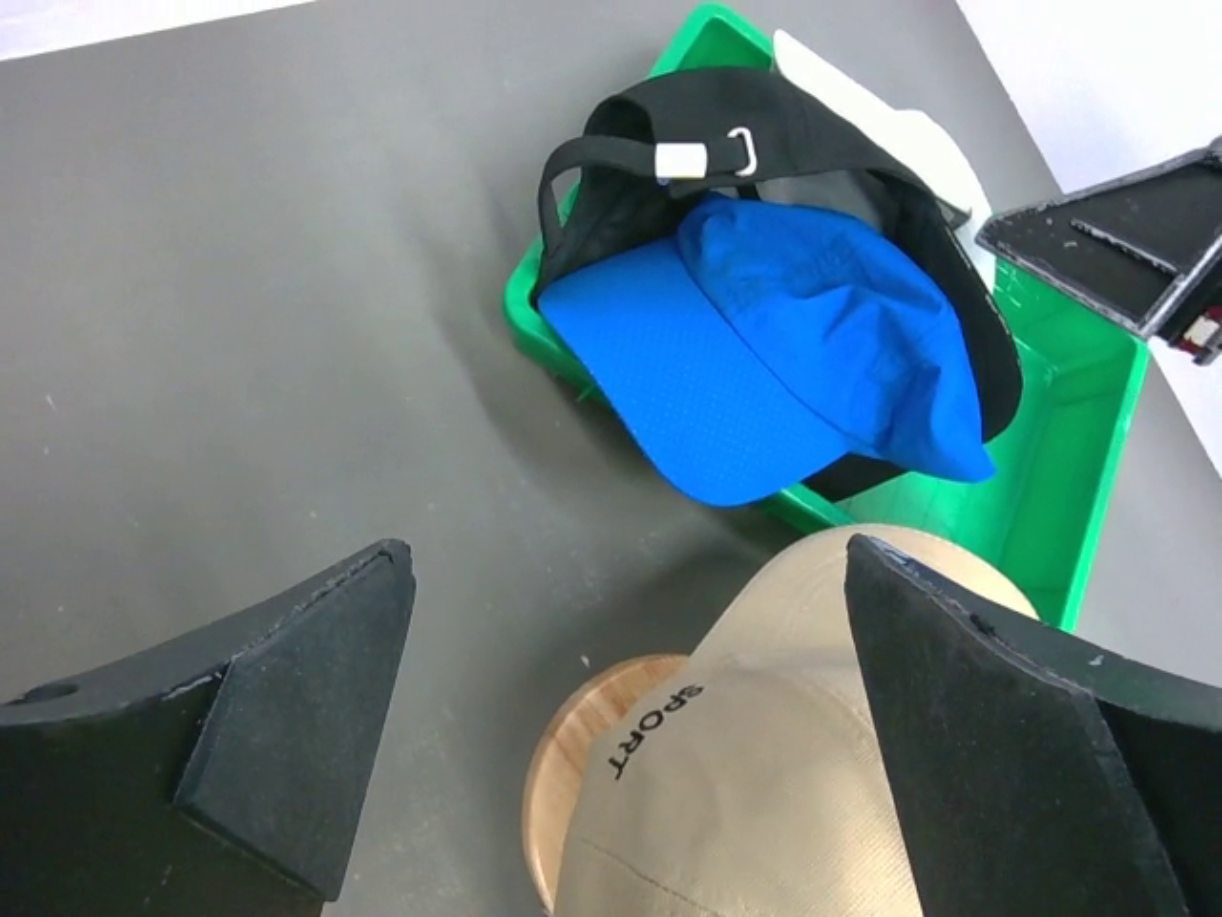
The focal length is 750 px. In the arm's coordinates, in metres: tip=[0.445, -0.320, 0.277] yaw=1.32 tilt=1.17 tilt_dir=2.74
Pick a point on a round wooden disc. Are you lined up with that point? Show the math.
Round wooden disc: pixel (608, 696)
Where the gripper would land if lowered vertically: (470, 624)
Offset right in the picture: about 0.069 m
Offset up in the picture: about -0.036 m
Picture right, in the arm's axes = (cos(yaw), sin(yaw)) = (cos(1.32), sin(1.32)) = (0.248, 0.969)
Picture up, in the arm's axes = (-sin(yaw), cos(yaw)) = (-0.969, 0.248)
Move = offset right * picture right + offset up * picture up = 0.069 * (0.248, 0.969) + (-0.036) * (-0.969, 0.248) = (0.052, 0.058) m
Goal = tip + move = (0.445, -0.320) + (0.052, 0.058) = (0.497, -0.262) m
Length of the move = sqrt(0.052^2 + 0.058^2) = 0.078 m
Lined up (within 0.02 m)? 0.078 >= 0.02, so no
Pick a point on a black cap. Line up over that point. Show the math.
Black cap: pixel (680, 134)
Where the gripper would land if lowered vertically: (470, 624)
Offset right in the picture: about 0.060 m
Offset up in the picture: about 0.197 m
Picture right, in the arm's axes = (cos(yaw), sin(yaw)) = (cos(1.32), sin(1.32)) = (0.248, 0.969)
Picture up, in the arm's axes = (-sin(yaw), cos(yaw)) = (-0.969, 0.248)
Move = offset right * picture right + offset up * picture up = 0.060 * (0.248, 0.969) + 0.197 * (-0.969, 0.248) = (-0.176, 0.107) m
Goal = tip + move = (0.445, -0.320) + (-0.176, 0.107) = (0.269, -0.213) m
Length of the move = sqrt((-0.176)^2 + 0.107^2) = 0.206 m
Lined up already (within 0.02 m)? 0.206 >= 0.02, so no
